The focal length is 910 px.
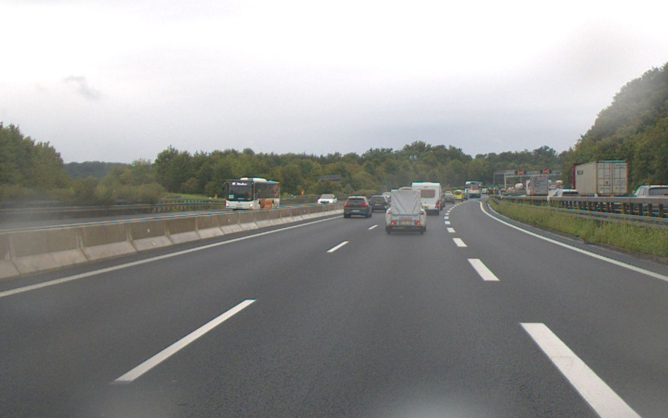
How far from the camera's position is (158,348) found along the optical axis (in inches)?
377

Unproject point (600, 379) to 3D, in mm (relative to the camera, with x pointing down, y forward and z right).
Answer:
(1396, 7654, 2282)

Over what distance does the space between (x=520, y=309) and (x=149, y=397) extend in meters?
6.89

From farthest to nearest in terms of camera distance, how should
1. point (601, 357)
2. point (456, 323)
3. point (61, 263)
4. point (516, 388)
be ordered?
1. point (61, 263)
2. point (456, 323)
3. point (601, 357)
4. point (516, 388)

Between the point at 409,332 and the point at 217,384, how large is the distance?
10.7 ft

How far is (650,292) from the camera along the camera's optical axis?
14.8 metres

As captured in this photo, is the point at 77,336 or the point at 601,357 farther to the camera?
the point at 77,336

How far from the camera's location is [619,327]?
1076 centimetres

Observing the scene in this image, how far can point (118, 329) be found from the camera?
11.0m

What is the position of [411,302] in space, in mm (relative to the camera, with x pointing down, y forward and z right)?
(1332, 13594, 1149)

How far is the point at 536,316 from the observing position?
11.9 m

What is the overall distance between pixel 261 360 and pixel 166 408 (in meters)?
2.07

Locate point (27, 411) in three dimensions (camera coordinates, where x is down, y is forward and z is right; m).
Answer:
(1.36, 6.69, -2.15)

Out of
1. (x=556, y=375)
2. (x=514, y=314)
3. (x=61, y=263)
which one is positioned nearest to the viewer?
(x=556, y=375)

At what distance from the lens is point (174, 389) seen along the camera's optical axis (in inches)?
295

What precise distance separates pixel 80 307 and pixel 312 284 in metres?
4.43

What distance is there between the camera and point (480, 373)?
7.92 m

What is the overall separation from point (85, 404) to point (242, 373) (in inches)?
60.6

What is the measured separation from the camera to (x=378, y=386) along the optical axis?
744 cm

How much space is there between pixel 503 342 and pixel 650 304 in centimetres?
452

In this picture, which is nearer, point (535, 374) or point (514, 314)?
point (535, 374)

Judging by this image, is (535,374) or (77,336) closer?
(535,374)

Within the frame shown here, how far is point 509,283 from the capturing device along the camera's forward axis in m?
16.2
